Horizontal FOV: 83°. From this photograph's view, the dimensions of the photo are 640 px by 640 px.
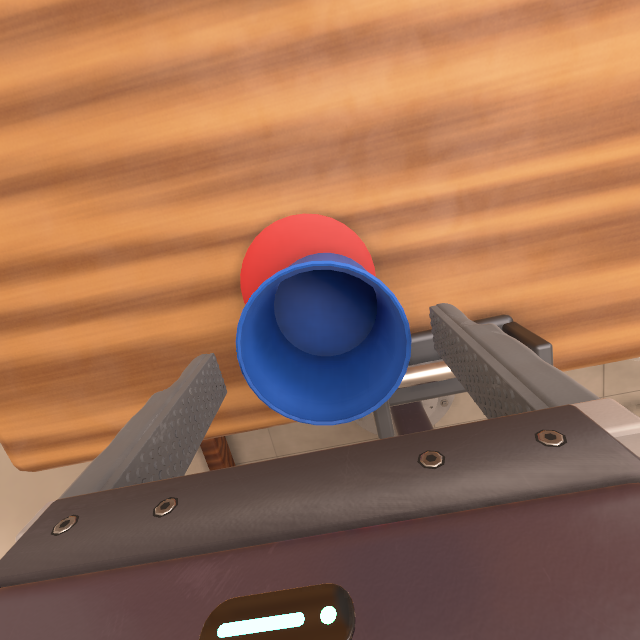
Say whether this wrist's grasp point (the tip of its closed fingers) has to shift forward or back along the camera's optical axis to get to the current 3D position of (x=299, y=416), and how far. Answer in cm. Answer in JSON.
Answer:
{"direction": "forward", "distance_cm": 2.2}

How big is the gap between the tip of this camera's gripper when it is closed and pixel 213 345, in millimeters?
143

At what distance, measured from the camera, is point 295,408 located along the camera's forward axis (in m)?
0.209

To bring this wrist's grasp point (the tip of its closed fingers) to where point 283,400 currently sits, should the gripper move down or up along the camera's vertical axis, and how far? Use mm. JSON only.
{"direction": "down", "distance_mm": 31}

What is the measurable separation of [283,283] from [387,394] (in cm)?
11.8

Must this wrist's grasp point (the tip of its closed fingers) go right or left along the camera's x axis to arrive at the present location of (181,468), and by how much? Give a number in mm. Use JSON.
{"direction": "left", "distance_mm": 53}

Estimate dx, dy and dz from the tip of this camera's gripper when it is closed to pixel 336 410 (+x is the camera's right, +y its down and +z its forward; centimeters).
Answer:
(0.8, 3.7, 2.5)

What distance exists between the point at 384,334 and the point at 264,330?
0.080 meters

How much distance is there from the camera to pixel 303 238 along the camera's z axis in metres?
0.264

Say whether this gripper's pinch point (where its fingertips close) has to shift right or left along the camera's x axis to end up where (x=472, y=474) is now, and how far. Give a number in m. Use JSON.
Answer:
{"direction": "right", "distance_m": 0.023}

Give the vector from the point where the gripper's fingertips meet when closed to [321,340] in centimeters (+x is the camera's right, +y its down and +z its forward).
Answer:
(-0.1, 0.0, 9.8)

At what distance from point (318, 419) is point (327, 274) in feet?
0.359

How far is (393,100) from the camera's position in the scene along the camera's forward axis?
0.241m

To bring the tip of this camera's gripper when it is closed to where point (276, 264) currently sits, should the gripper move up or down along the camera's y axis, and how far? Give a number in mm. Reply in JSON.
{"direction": "up", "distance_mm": 57}

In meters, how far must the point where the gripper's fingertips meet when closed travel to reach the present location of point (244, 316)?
0.045

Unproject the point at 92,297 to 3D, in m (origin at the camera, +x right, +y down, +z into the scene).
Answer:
(-0.180, -0.018, 0.286)

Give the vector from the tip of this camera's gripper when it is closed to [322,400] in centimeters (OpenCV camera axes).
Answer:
(0.0, 3.4, 3.7)

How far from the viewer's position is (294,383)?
233 mm

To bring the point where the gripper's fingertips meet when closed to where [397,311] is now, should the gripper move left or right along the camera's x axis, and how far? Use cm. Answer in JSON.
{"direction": "right", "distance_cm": 3.9}

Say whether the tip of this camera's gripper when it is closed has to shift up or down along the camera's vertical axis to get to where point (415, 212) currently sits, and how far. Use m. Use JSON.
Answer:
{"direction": "up", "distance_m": 0.094}
